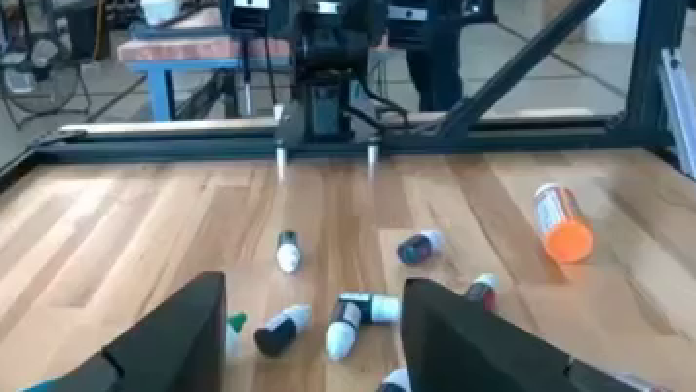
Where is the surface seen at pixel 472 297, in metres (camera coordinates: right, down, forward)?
(0.083, 0.069, 0.441)

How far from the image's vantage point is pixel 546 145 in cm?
79.3

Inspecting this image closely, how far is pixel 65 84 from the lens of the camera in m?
4.374

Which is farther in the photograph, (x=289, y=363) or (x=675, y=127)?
(x=675, y=127)

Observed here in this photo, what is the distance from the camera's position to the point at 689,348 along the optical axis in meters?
0.402

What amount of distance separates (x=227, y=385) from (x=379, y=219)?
26.2 cm

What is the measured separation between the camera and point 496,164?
736mm

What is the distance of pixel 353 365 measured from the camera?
389mm

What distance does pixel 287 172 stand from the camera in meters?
0.722

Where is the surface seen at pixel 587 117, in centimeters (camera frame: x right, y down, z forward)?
(30.3, -10.0, 85.0)

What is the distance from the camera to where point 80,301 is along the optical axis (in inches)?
18.25

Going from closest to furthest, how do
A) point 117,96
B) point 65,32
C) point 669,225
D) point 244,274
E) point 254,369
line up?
point 254,369 < point 244,274 < point 669,225 < point 117,96 < point 65,32

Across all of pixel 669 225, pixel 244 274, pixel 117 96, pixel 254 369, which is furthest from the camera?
pixel 117 96

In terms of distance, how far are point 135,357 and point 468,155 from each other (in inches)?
28.42

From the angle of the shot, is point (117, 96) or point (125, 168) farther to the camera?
point (117, 96)

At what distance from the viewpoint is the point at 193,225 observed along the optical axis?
1.935 feet

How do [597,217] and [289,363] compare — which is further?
[597,217]

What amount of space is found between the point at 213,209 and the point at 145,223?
0.227ft

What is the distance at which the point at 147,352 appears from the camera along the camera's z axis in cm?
7.1

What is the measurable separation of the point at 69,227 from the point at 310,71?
1.049 ft

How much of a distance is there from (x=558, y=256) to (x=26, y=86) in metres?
4.649

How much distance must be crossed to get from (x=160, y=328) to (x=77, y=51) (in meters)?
5.130

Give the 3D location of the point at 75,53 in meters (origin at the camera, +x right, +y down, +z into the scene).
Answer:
(-2.077, -1.085, 4.580)
